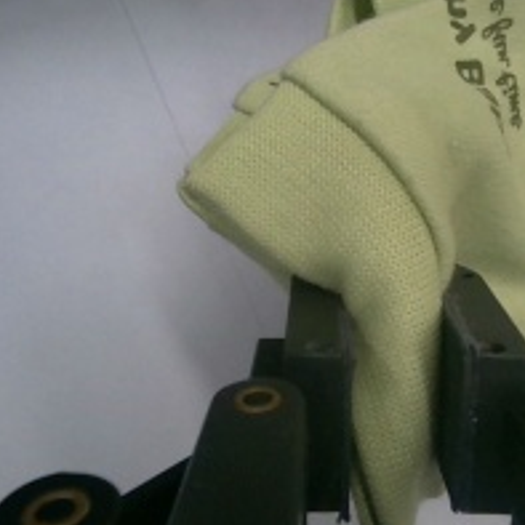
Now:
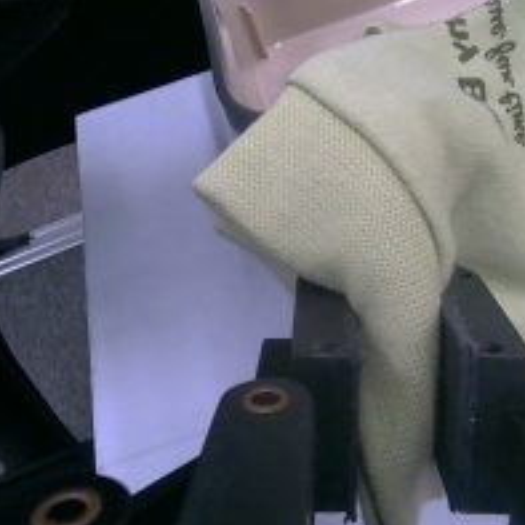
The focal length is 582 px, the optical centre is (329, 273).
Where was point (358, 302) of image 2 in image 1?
moved
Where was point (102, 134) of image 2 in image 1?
out of view
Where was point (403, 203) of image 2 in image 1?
moved
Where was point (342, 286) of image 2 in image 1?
moved
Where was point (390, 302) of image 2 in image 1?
moved
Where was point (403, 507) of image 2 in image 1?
moved
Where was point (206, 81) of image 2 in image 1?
out of view
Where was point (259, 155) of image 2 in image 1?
moved
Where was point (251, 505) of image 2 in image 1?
on the gripper
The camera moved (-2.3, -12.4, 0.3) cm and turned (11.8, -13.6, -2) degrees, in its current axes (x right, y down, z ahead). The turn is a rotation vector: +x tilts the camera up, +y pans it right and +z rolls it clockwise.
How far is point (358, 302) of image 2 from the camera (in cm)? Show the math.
Same point in image 1: it moved, so can't triangulate
Depth ~ 9.4 cm
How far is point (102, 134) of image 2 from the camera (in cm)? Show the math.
Same point in image 1: out of view, so can't triangulate
Depth ~ 38.1 cm
